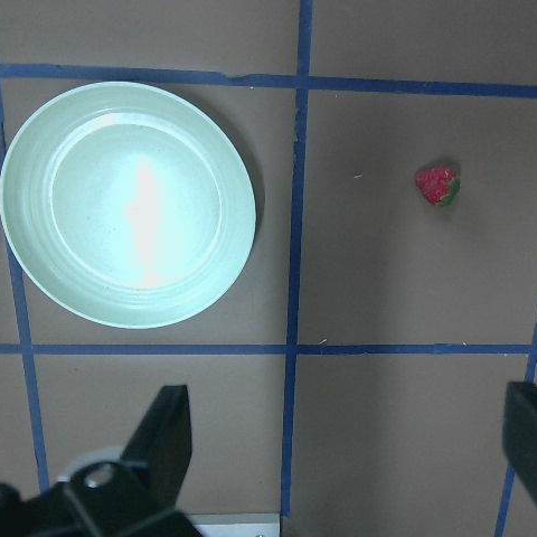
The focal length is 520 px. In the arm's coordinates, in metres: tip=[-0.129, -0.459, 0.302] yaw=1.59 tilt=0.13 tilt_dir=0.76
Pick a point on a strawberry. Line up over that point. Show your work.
Strawberry: pixel (437, 184)
Going straight down, the gripper lands at: (297, 206)
Error right in the image ~ 0.113 m
Error up in the image ~ 0.021 m
Image right, in the arm's axes = (cos(yaw), sin(yaw)) = (cos(1.59), sin(1.59)) = (-0.019, 1.000)
Image up, in the arm's axes = (-sin(yaw), cos(yaw)) = (-1.000, -0.019)
Move = error right * image right + error up * image up = 0.113 * (-0.019, 1.000) + 0.021 * (-1.000, -0.019) = (-0.023, 0.113) m
New position = tip + move = (-0.129, -0.459) + (-0.023, 0.113) = (-0.152, -0.346) m
Length of the move = sqrt((-0.023)**2 + 0.113**2) = 0.115 m
Lined up already (within 0.02 m)? 0.115 >= 0.02, so no
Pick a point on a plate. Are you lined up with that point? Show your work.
Plate: pixel (126, 204)
Going straight down, the gripper lands at: (297, 206)
Error right in the image ~ -0.141 m
Error up in the image ~ 0.009 m
Image right, in the arm's axes = (cos(yaw), sin(yaw)) = (cos(1.59), sin(1.59)) = (-0.019, 1.000)
Image up, in the arm's axes = (-sin(yaw), cos(yaw)) = (-1.000, -0.019)
Move = error right * image right + error up * image up = -0.141 * (-0.019, 1.000) + 0.009 * (-1.000, -0.019) = (-0.006, -0.141) m
New position = tip + move = (-0.129, -0.459) + (-0.006, -0.141) = (-0.135, -0.600) m
Length of the move = sqrt((-0.006)**2 + (-0.141)**2) = 0.141 m
Lined up (within 0.02 m)? 0.141 >= 0.02, so no
